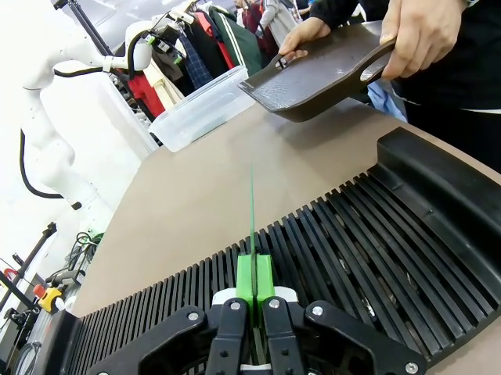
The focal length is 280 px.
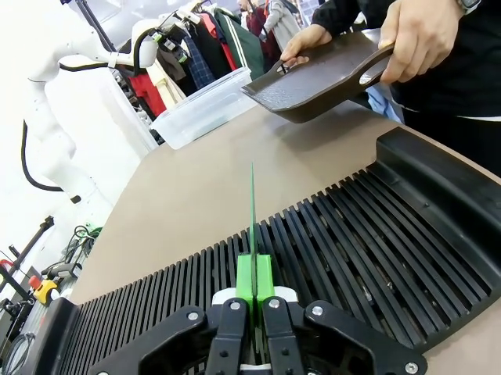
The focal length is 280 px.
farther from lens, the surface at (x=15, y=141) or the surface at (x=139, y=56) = surface at (x=15, y=141)
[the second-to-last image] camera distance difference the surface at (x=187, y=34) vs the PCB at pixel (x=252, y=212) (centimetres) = 132
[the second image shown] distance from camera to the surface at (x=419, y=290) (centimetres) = 14
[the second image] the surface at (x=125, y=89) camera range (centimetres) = 224
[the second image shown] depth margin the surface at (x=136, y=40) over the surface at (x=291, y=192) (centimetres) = 41
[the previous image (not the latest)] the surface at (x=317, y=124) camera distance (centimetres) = 45
